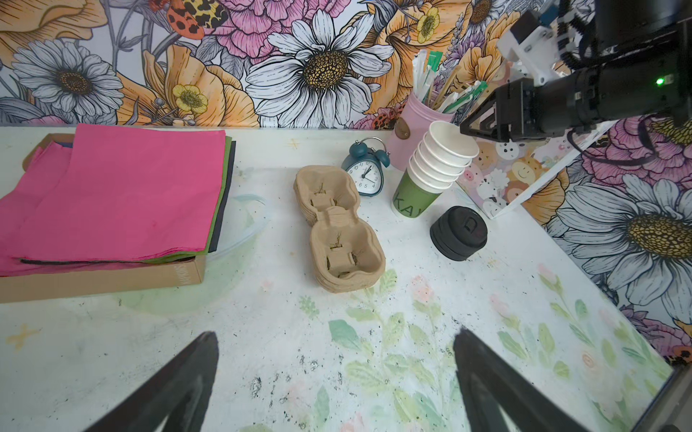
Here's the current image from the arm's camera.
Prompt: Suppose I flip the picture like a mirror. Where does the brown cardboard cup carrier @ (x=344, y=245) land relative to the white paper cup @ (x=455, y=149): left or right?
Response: right

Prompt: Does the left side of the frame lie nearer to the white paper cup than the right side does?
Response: no

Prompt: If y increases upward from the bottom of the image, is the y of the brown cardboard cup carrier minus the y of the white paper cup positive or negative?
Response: negative

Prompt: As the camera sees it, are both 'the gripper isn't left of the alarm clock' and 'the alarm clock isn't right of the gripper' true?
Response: no

